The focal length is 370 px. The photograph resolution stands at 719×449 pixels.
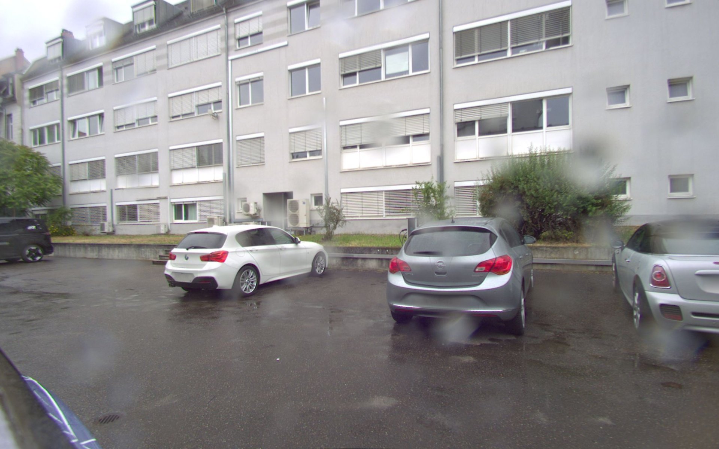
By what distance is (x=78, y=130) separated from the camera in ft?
87.6

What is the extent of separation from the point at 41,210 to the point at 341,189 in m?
25.9

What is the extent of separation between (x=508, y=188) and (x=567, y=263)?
2432 millimetres

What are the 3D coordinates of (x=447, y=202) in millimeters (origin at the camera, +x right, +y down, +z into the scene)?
(3556, -749, 14186)

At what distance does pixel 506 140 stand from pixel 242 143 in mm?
13182

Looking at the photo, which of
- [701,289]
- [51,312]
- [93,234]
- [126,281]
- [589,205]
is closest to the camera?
[701,289]

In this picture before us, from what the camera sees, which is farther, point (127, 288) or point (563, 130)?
point (563, 130)

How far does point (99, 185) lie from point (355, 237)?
20672 mm

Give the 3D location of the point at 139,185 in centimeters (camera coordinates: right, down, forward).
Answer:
(-1367, -237, 2382)

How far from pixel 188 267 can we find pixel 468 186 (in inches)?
443

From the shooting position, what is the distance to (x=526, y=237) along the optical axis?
6475 millimetres

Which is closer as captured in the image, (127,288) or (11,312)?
(11,312)

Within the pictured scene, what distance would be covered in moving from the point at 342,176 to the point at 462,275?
13.3 metres

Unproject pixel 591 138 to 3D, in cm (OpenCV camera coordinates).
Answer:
(831, -289, 1309)

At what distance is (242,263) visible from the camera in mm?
7374

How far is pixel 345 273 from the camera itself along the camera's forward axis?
1036cm

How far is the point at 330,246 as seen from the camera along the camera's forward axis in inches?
472

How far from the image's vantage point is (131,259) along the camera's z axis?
15.5 meters

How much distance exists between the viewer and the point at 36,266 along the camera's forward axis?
48.3 feet

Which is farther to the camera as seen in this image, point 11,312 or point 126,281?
point 126,281

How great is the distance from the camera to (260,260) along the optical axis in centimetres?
784

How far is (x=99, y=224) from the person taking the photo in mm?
25419

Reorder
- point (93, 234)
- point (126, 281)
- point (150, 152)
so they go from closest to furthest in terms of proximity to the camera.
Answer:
1. point (126, 281)
2. point (150, 152)
3. point (93, 234)
